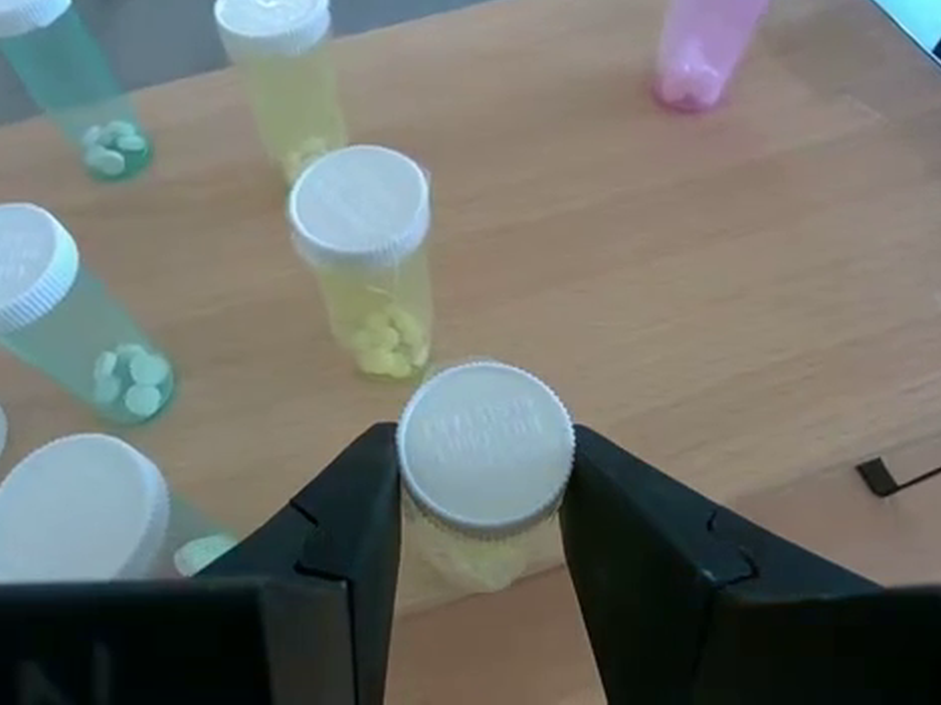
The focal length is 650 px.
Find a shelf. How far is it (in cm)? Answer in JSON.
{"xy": [817, 246], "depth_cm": 18.5}
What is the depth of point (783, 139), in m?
0.204
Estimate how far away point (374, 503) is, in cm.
7.9
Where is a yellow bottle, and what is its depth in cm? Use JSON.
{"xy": [485, 475], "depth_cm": 9.4}
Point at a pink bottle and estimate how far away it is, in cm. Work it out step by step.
Position in the image: (706, 33)
Opposite edges: (662, 29), (744, 51)
Apparent span = sqrt((744 - 662)^2 + (51 - 29)^2) = 85 px
Actual span ≈ 2.5 cm
Distance = focal length * actual span / apparent span = 650 * 2.5 / 85 = 19.1 cm
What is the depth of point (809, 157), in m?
0.200
